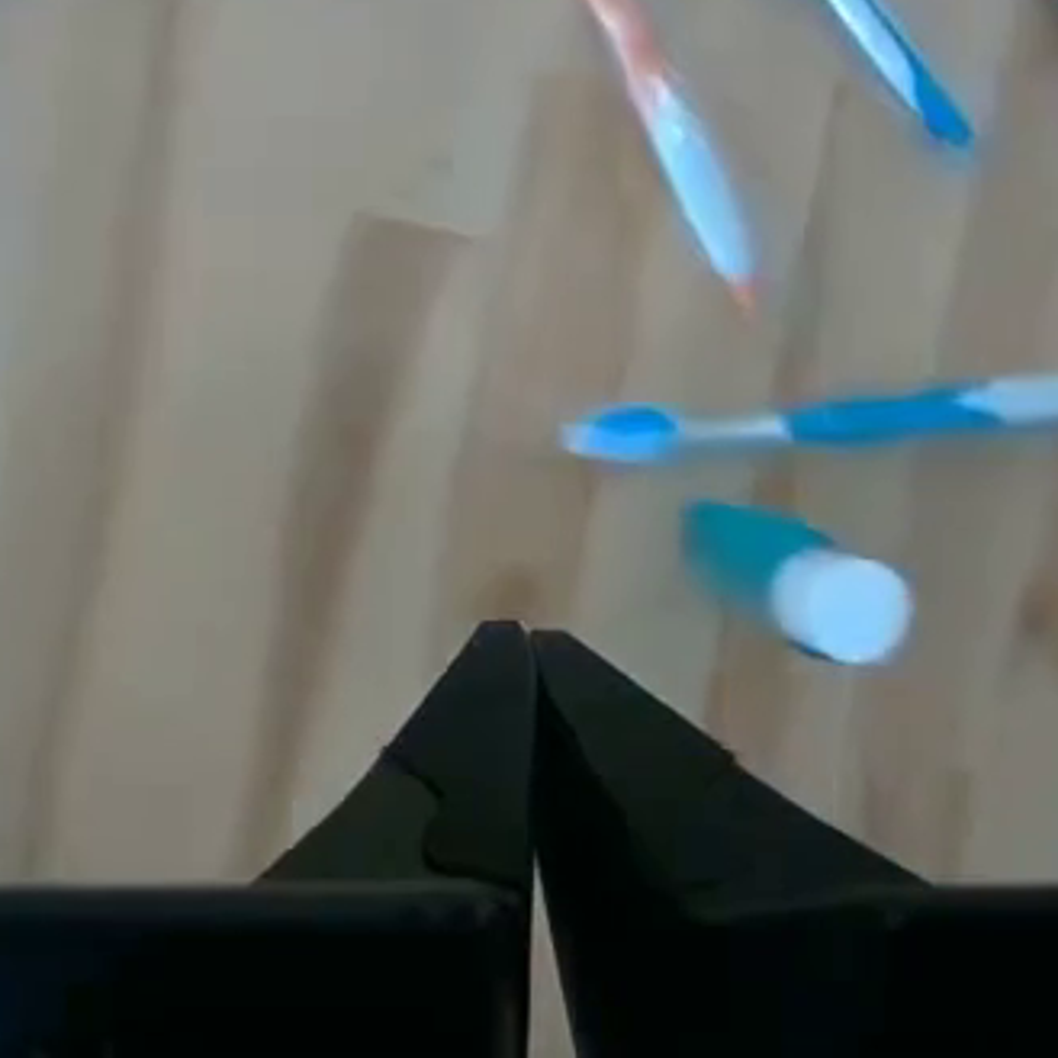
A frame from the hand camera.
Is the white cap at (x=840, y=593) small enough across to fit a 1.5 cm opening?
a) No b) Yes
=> a)
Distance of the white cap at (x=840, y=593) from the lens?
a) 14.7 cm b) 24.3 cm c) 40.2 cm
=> b)
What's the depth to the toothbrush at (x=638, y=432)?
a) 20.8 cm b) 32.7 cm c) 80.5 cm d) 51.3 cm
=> b)
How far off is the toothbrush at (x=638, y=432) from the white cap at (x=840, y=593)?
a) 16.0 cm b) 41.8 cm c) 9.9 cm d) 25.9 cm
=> c)
